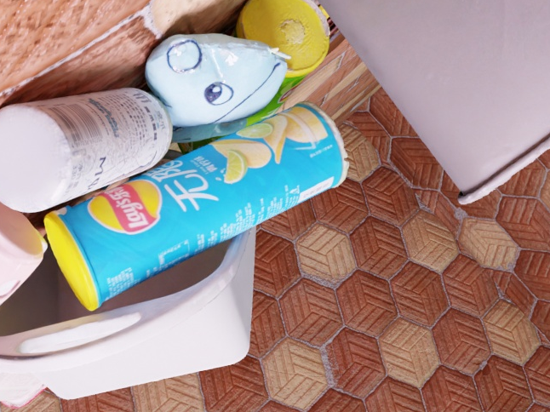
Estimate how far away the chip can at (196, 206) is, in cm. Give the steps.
Opposite edges: (58, 265), (337, 127)
Actual size across the view ~ 22.0 cm
Size in the image = sqrt((337 - 58)**2 + (265 - 127)**2) = 311 px
Focal length ~ 780 px
Depth = focal length * actual size / size in the image = 780 * 22.0 / 311 = 55.2 cm
